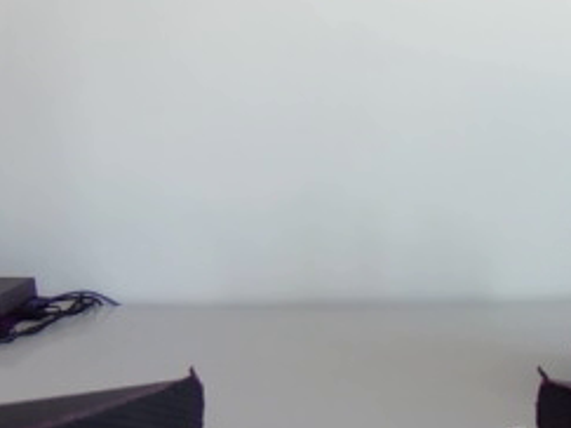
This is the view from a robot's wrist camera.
Is pixel (x=149, y=245) or is pixel (x=560, y=337) the farther one from the camera? Use a full sentence.
Answer:
Between pixel (x=560, y=337) and pixel (x=149, y=245), the one that lies farther from the camera is pixel (x=149, y=245).
i need the depth for pixel (x=121, y=163)
Use a full sentence.
Answer:
Looking through the camera, pixel (x=121, y=163) is about 32.4 inches away.
closer one? pixel (x=348, y=379) / pixel (x=388, y=17)
Use a full sentence.
Answer:
Depth-wise, of pixel (x=348, y=379) and pixel (x=388, y=17), the nearer is pixel (x=348, y=379).
